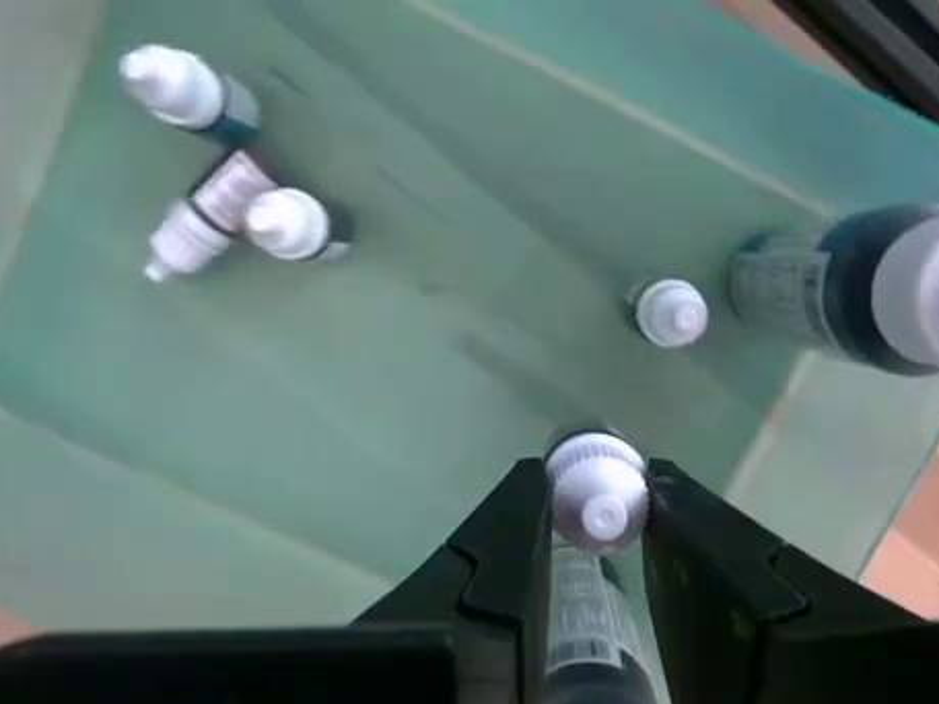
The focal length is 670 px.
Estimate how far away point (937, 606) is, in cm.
22.6
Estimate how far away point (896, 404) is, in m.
0.22
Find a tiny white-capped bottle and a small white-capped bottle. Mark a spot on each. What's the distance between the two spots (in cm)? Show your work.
Tiny white-capped bottle: at (202, 225), depth ≈ 18.8 cm
Small white-capped bottle: at (188, 95), depth ≈ 16.5 cm
Offset in the image plane ≈ 2.8 cm
Depth offset = 18.8 − 16.5 = 2.3 cm
Total distance = √(offset in the image plane² + depth offset²) = √(2.8² + 2.3²) = 3.6 cm
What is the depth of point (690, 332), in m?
0.17
